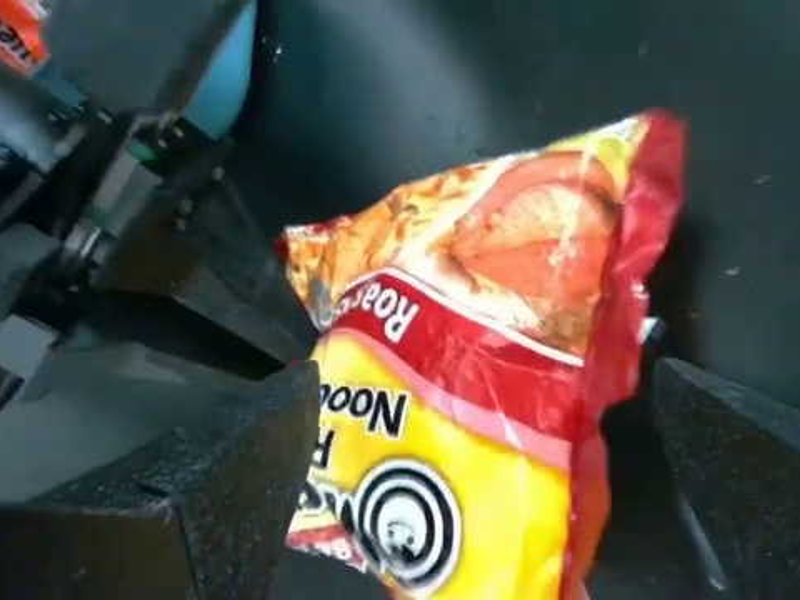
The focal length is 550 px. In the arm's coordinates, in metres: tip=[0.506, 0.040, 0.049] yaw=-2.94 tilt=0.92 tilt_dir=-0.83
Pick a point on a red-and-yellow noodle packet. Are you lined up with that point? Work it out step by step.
Red-and-yellow noodle packet: pixel (469, 285)
Where the gripper would land if lowered vertically: (500, 390)
Gap right in the picture ≈ -0.005 m
Gap up in the picture ≈ 0.024 m
Picture right, in the arm's axes = (cos(yaw), sin(yaw)) = (cos(-2.94), sin(-2.94)) = (-0.980, -0.200)
Picture up, in the arm's axes = (-sin(yaw), cos(yaw)) = (0.200, -0.980)
Move = gap right × picture right + gap up × picture up = -0.005 × (-0.980, -0.200) + 0.024 × (0.200, -0.980) = (0.010, -0.023) m
New position = tip + move = (0.506, 0.040) + (0.010, -0.023) = (0.516, 0.017) m
Distance to move = √(0.010² + (-0.023)²) = 0.025 m
Lined up (within 0.02 m)? 0.025 ≥ 0.02, so no
